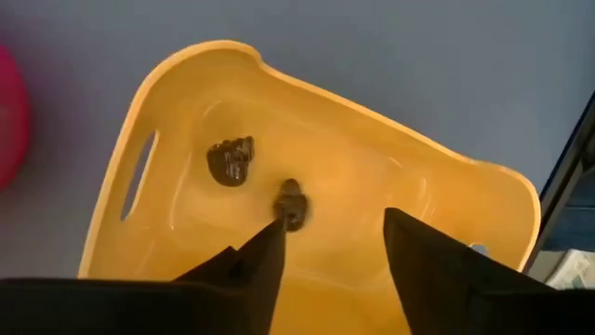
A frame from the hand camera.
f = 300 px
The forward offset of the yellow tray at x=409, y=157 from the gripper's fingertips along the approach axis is 52 millimeters.
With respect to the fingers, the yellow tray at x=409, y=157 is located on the right.
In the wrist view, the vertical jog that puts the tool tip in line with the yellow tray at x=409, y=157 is 9 millimeters up.
